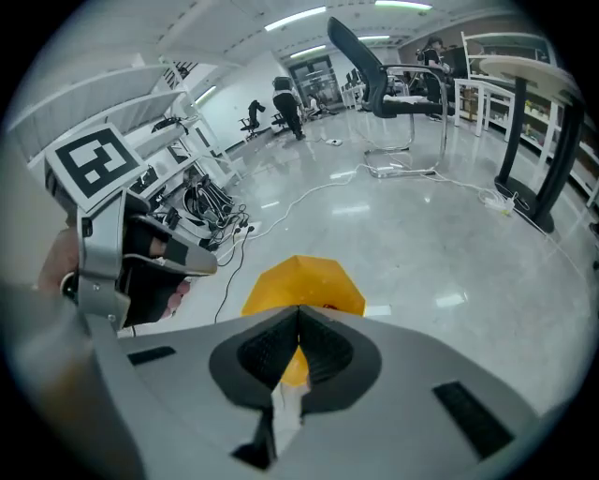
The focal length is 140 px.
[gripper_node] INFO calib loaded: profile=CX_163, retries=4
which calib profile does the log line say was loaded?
The log line says profile CX_163 was loaded.
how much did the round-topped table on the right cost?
I can't tell what the table cost from a photo.
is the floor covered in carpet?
No, it's a shiny hard floor.
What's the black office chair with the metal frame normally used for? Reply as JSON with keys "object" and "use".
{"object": "office chair", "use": "sitting on"}
Tell me if the spot near column 301, row 284 is nearer to the camera than 70cm.
Yes.
